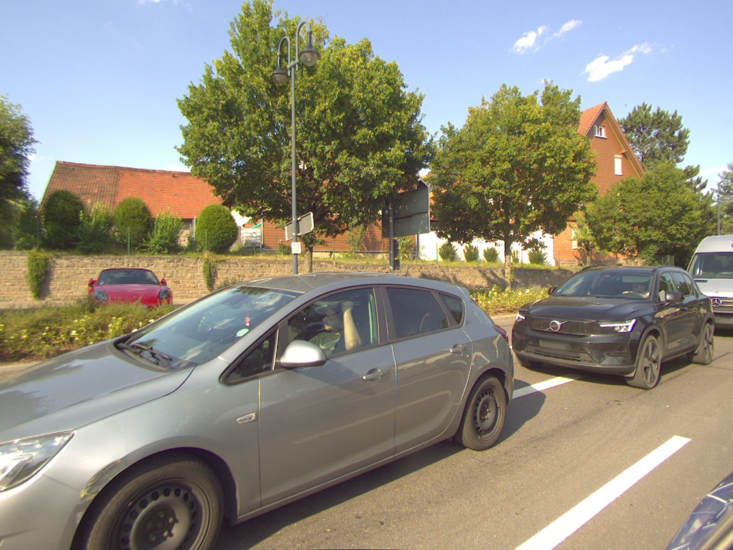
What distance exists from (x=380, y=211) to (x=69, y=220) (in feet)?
48.3

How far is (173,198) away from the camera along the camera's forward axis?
127ft

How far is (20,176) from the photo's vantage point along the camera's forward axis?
21.2m

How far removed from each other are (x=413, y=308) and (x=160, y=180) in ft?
139

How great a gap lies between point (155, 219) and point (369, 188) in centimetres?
1341

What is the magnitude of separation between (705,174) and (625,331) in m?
41.5

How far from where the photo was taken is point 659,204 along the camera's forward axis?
2324cm

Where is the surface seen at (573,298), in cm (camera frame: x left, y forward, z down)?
(-302, 674, 33)

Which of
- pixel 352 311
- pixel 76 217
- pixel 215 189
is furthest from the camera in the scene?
pixel 76 217

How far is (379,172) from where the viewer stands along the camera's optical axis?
38.3 feet

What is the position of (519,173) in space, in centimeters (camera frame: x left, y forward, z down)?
(-670, 2003, -428)

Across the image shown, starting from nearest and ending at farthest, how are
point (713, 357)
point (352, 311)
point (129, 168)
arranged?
point (352, 311) < point (713, 357) < point (129, 168)

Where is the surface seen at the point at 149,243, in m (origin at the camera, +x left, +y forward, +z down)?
(10.28, 21.23, -1.44)

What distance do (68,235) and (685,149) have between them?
45277 mm

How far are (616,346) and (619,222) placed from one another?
68.3 ft

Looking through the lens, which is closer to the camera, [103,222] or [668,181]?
[103,222]

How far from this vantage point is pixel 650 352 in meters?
6.17

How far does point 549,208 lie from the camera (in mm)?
20995

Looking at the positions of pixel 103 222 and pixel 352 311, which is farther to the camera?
pixel 103 222

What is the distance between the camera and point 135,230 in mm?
20820

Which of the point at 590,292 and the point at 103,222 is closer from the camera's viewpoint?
the point at 590,292

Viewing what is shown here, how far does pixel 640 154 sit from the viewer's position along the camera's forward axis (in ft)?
137

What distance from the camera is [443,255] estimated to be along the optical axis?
3015cm
